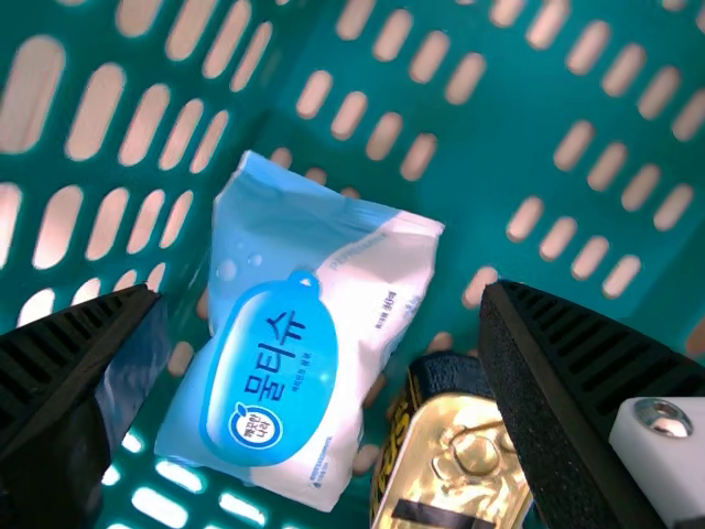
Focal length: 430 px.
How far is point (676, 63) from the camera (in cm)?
17.8
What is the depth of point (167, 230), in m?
0.17
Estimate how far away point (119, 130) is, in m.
0.12
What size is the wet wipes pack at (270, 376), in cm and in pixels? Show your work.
True size ~ 11.9 cm
Edges: (234, 475), (339, 195)
Apparent size = sqrt((339 - 234)**2 + (475 - 195)**2) = 299 px
